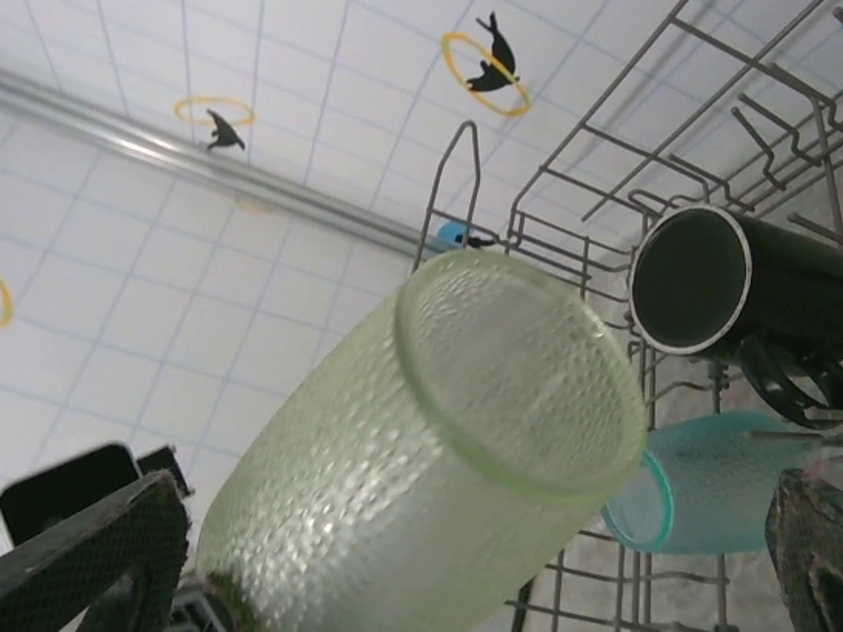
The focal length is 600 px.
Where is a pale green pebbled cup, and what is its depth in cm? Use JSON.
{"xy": [465, 431], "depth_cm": 10.4}
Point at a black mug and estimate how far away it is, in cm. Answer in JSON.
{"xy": [731, 288], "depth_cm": 28.7}
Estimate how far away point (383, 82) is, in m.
0.583
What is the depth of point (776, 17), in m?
0.428
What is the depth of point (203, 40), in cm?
58.6
